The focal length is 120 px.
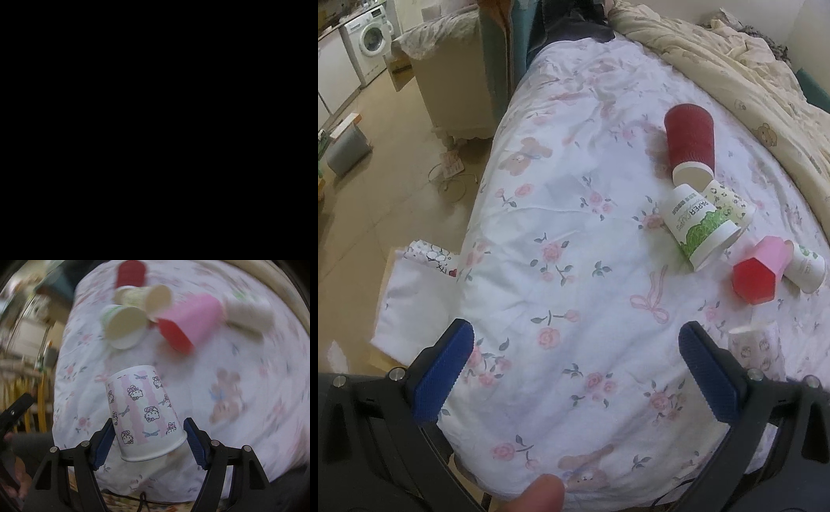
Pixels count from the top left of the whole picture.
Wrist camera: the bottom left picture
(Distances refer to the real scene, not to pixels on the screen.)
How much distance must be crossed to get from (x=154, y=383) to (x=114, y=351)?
14.2 cm

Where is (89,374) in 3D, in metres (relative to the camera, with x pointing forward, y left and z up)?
(0.222, 0.125, 0.031)

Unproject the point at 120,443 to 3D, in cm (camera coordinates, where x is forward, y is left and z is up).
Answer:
(9.3, 2.5, -4.7)

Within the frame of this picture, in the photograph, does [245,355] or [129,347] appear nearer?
[245,355]

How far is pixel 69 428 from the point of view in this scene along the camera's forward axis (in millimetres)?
209

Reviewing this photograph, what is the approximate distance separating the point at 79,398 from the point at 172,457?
209 millimetres

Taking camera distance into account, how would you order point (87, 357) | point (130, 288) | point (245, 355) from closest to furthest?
point (245, 355), point (130, 288), point (87, 357)

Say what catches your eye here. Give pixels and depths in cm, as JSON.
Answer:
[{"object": "flowered bed sheet", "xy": [242, 368], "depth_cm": 13.7}]

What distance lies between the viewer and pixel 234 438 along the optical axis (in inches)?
4.78

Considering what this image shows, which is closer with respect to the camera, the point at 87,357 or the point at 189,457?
the point at 189,457

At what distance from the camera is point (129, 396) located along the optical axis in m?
0.100

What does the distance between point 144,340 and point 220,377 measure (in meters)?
0.138

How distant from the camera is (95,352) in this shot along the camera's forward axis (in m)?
0.226

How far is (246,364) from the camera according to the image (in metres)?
0.135

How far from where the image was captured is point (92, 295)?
0.277 metres

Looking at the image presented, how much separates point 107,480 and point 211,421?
0.212m

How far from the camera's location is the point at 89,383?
0.218 metres

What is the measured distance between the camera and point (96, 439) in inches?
3.08
